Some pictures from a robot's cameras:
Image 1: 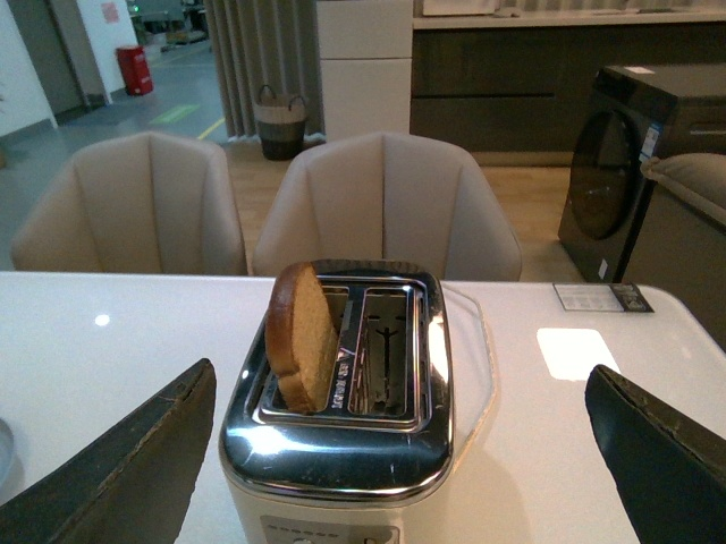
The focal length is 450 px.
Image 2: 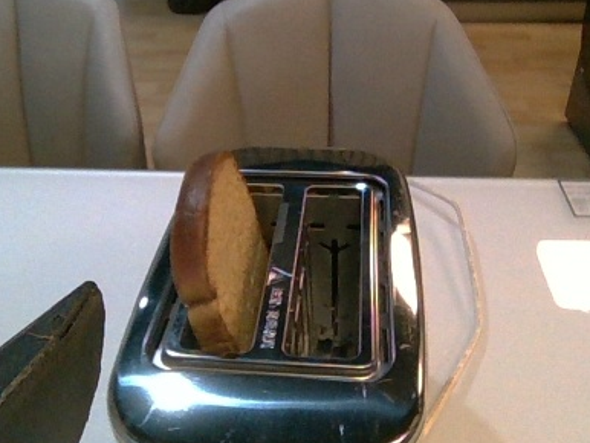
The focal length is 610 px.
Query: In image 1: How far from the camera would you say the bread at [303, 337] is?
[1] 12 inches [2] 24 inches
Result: [1] 12 inches
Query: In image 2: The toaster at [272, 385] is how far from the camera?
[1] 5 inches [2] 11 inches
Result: [2] 11 inches
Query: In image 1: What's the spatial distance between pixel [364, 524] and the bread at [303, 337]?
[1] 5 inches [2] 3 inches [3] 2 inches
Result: [1] 5 inches
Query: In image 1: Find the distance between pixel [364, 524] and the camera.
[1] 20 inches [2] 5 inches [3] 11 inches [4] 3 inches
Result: [3] 11 inches
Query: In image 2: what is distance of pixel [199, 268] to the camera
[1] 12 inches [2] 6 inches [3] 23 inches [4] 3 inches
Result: [1] 12 inches
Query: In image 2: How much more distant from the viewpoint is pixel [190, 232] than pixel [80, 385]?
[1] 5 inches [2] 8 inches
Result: [2] 8 inches
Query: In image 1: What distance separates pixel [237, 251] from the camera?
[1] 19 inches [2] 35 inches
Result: [2] 35 inches
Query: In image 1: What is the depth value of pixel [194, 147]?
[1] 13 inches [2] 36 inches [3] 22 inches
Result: [2] 36 inches
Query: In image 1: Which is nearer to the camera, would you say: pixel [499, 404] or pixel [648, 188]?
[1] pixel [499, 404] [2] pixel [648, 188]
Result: [1] pixel [499, 404]
